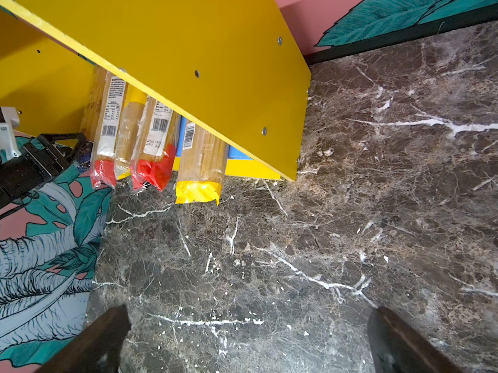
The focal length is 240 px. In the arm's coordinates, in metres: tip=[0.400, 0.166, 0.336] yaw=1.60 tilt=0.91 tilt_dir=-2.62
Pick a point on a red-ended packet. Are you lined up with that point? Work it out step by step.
Red-ended packet: at (154, 150)
Spot straight below the gripper: (361, 278)
Gap right in the image ≈ -0.255 m
Gap up in the image ≈ 0.178 m
Image right, in the arm's axes = (cos(yaw), sin(yaw)) = (cos(1.60), sin(1.60)) = (-0.029, 1.000)
Image up, in the arm's axes = (-sin(yaw), cos(yaw)) = (-1.000, -0.029)
Move = gap right × image right + gap up × image up = -0.255 × (-0.029, 1.000) + 0.178 × (-1.000, -0.029) = (-0.171, -0.260) m
Goal = tip + move = (0.400, 0.166) + (-0.171, -0.260) = (0.229, -0.094) m
Length of the move = √((-0.171)² + (-0.260)²) = 0.311 m
Lined up (within 0.02 m)? 0.311 ≥ 0.02, so no
